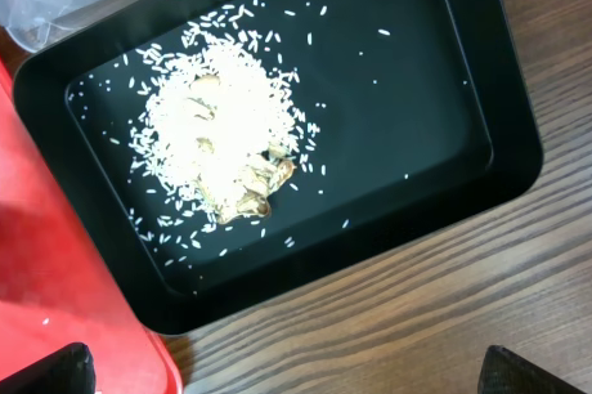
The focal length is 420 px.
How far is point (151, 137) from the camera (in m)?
0.27
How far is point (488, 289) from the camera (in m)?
0.30
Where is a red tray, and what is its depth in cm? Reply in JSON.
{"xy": [27, 298], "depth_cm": 30.3}
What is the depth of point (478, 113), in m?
0.27
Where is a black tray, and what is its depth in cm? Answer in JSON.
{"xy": [427, 147], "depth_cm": 27.7}
